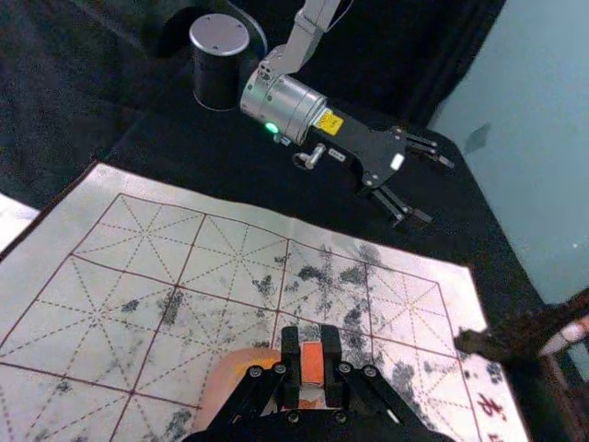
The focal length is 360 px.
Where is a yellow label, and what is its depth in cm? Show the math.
Position in the image: (329, 123)
Edges: (321, 117), (339, 129)
Size in the image = √((339 − 321)² + (129 − 117)²) = 22 px
True size ≈ 2.3 cm
Distance = focal length × true size ÷ size in the image = 360 × 2.3 ÷ 22 = 37.6 cm
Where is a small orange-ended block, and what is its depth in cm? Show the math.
Position in the image: (311, 358)
Edges: (312, 342), (312, 383)
Size in the image = 383 − 342 = 41 px
True size ≈ 1.7 cm
Distance = focal length × true size ÷ size in the image = 360 × 1.7 ÷ 41 = 14.9 cm
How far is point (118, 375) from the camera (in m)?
0.271
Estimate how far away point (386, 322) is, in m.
0.382
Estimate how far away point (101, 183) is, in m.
0.404
